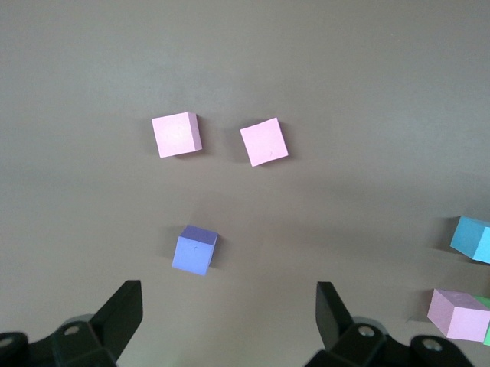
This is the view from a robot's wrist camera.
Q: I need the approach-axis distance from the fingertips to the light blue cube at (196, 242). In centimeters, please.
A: About 33.7 centimeters along the axis.
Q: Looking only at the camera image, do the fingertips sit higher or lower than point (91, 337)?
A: The fingertips are higher in the camera image.
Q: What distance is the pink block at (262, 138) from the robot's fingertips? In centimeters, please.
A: Around 33.5 centimeters, I'd say.
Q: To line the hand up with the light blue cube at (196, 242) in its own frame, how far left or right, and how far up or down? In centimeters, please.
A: Shift 7.7 centimeters left and 6.3 centimeters down.
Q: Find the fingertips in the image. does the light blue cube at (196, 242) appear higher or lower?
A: In the image, the light blue cube at (196, 242) appears higher than the fingertips.
